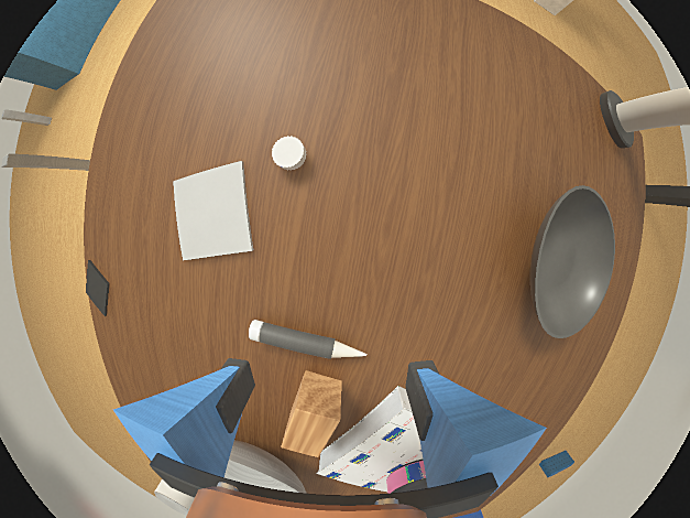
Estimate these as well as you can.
(1) The block at [314, 414] or the marker at [299, 341]: which one is nearer the camera?
Solution: The block, it seems.
(2) Camera distance of the cap at [288, 153]?
Solution: 16.6 centimetres from the camera.
(3) The cap at [288, 153] from the tile at [212, 213], distance?
Solution: It's about 8.4 centimetres.
(4) Would you say the bowl at [572, 261] lies more than 40 centimetres from where the camera is? (yes/no)
Solution: No
(5) depth from camera for the point at [225, 187]
Solution: I'd estimate 17.9 centimetres.
(6) Depth estimate for the tile at [212, 213], please.
Solution: The camera is 18.3 centimetres from the tile at [212, 213].
(7) Determine whether the book at [374, 445] is positioned at a distance of less than 30 centimetres from the camera. (yes/no)
Solution: Yes
(8) Estimate depth: the point at [456, 171].
Solution: 17.9 centimetres or so.
